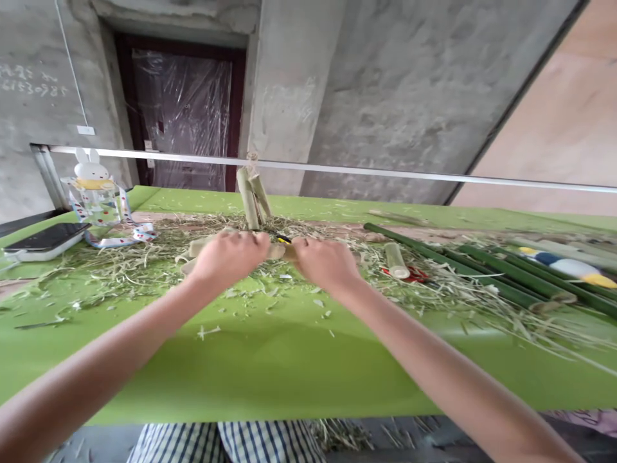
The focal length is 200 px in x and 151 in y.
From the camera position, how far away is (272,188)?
1749mm

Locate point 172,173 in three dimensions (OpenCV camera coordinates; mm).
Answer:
(-1397, -818, 1835)

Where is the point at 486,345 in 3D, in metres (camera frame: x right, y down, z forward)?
(0.234, 0.210, 0.365)

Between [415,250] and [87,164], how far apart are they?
3.079ft

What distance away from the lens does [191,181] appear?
193.7cm

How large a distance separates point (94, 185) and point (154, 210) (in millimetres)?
274

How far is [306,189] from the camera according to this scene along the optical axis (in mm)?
2410

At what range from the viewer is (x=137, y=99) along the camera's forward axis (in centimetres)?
135.2

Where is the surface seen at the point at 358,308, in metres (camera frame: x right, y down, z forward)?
(0.055, 0.123, 0.272)

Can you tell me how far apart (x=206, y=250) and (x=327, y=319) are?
0.22 metres

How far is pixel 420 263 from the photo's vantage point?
62.6 centimetres

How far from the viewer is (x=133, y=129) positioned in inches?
56.52

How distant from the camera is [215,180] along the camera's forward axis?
1.98 m

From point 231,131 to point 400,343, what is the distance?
2.11 meters

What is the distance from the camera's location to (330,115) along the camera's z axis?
82.31 inches

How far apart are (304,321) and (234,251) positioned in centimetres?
17.3

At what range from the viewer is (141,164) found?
5.384ft

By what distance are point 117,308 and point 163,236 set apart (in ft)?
0.94
